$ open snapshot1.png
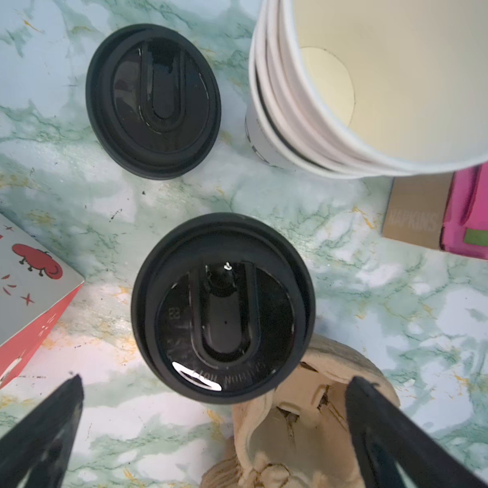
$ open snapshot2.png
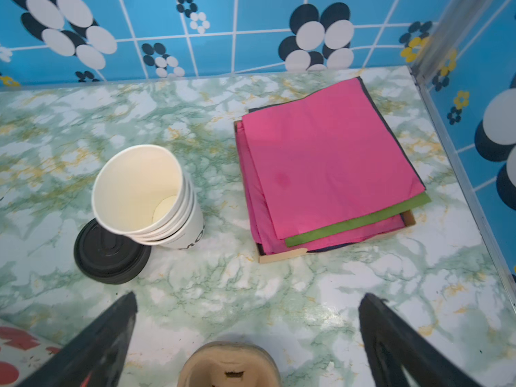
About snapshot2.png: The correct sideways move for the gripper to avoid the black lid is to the right.
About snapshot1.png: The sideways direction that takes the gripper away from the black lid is right.
